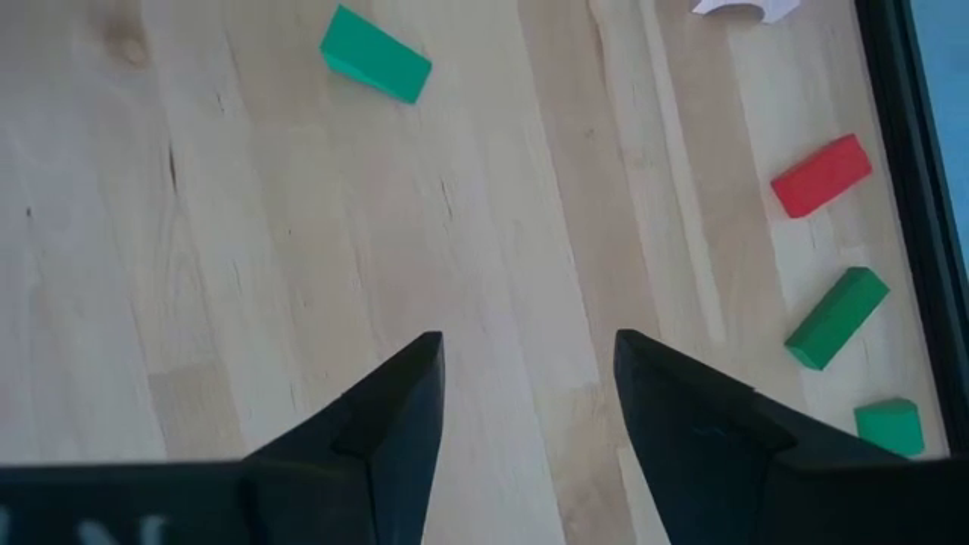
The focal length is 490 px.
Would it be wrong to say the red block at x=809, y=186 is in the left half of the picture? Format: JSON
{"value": "yes"}
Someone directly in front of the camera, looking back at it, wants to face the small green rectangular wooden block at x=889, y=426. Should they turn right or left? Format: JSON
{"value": "left"}
